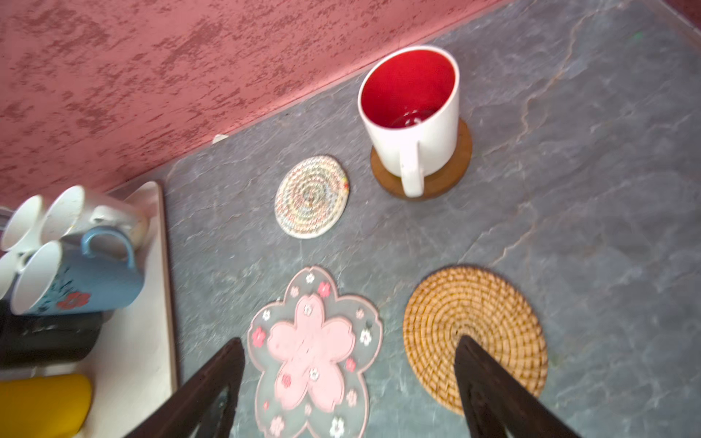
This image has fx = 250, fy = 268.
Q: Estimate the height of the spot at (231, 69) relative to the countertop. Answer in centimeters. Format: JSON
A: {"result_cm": 7.2}
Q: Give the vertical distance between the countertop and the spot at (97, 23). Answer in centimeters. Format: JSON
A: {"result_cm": 18.4}
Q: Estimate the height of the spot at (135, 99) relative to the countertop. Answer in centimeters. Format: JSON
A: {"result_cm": 10.1}
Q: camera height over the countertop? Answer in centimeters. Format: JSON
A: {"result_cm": 25.2}
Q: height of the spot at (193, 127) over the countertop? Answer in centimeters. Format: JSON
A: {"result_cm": 2.2}
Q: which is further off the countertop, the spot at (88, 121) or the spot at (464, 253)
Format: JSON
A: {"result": "spot at (88, 121)"}
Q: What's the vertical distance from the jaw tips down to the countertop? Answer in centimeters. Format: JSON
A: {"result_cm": 15.3}
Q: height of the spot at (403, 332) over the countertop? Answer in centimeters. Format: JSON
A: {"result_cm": 0.0}
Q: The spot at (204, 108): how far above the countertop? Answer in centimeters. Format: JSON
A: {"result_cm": 4.2}
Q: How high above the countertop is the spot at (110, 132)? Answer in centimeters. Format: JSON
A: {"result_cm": 7.9}
